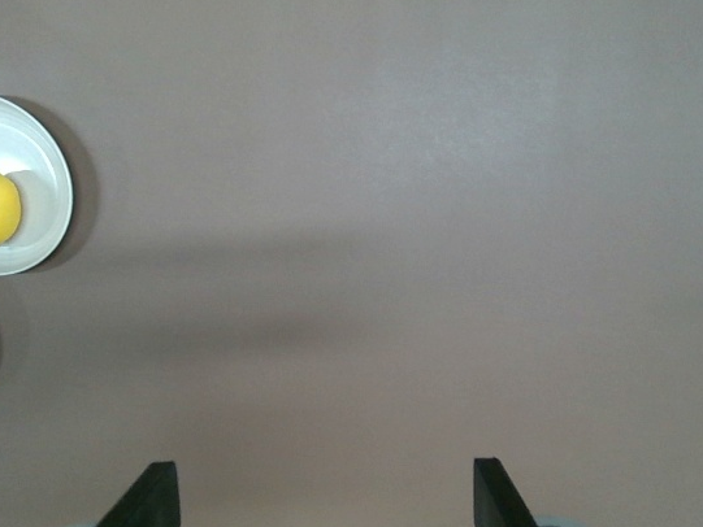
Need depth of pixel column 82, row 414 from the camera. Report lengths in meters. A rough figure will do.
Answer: 0.61 m
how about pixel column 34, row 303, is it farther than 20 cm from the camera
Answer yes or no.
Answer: yes
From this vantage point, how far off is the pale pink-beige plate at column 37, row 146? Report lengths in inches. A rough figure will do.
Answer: 22 in
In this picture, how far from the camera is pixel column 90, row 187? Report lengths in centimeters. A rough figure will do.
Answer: 57 cm
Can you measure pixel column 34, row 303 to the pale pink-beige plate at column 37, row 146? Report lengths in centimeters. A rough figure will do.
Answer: 18 cm
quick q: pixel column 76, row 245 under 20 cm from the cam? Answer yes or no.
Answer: no
